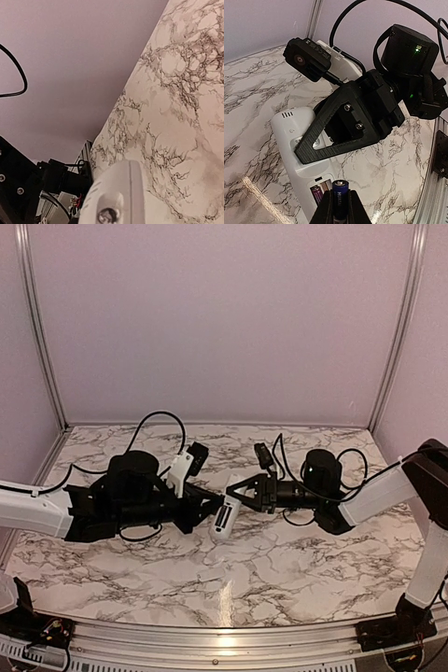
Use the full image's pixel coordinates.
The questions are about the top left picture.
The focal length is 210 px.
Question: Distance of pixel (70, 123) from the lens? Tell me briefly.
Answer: Judging by eye, pixel (70, 123) is 74.6 centimeters from the camera.

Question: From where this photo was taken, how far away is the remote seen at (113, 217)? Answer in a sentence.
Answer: The remote seen at (113, 217) lies at roughly 5.2 centimeters from the camera.

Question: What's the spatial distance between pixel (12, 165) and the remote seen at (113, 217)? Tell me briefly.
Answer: Pixel (12, 165) and the remote seen at (113, 217) are 17.2 centimeters apart.

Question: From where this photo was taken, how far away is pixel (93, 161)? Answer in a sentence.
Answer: Seen from the camera, pixel (93, 161) lies at a depth of 63.2 centimeters.

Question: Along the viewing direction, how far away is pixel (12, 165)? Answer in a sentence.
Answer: Seen from the camera, pixel (12, 165) lies at a depth of 19.1 centimeters.

